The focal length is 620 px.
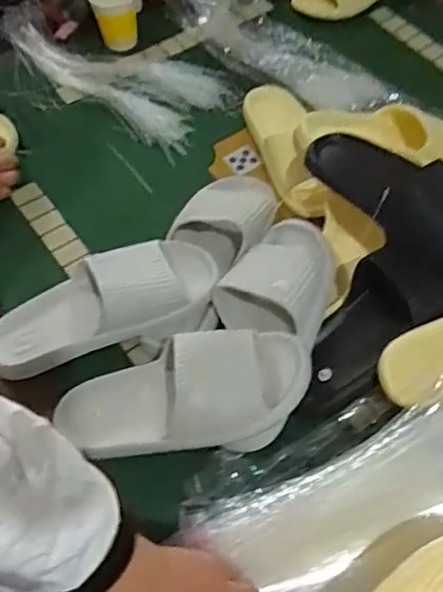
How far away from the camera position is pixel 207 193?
2.645 feet

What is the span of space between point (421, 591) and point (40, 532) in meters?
0.31

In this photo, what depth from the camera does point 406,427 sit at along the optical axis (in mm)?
564

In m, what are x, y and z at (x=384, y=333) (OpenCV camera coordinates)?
(0.172, 0.040, 0.636)

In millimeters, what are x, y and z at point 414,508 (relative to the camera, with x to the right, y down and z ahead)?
(181, 200, 559)

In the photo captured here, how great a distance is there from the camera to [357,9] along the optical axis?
1022 millimetres

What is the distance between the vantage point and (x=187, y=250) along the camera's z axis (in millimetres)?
724

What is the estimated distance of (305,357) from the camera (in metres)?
0.63

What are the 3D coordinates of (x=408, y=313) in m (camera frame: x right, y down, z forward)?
(0.194, 0.018, 0.627)

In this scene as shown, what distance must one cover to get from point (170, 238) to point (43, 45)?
1.407 ft

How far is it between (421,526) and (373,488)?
56 millimetres

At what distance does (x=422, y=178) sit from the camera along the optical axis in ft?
2.06

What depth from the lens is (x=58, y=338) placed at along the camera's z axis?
27.23 inches

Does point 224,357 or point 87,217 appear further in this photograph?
point 87,217

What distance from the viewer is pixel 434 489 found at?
559 mm

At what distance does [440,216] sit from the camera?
2.021ft

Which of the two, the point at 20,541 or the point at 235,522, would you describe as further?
the point at 235,522

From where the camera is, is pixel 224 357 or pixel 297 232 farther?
pixel 297 232

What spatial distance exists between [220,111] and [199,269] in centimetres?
33.3

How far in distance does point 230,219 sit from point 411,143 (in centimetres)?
24.6

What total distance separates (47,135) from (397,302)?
571mm

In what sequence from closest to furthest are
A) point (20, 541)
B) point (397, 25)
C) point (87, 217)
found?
1. point (20, 541)
2. point (87, 217)
3. point (397, 25)

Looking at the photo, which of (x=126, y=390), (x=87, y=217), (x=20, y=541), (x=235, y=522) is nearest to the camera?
(x=20, y=541)
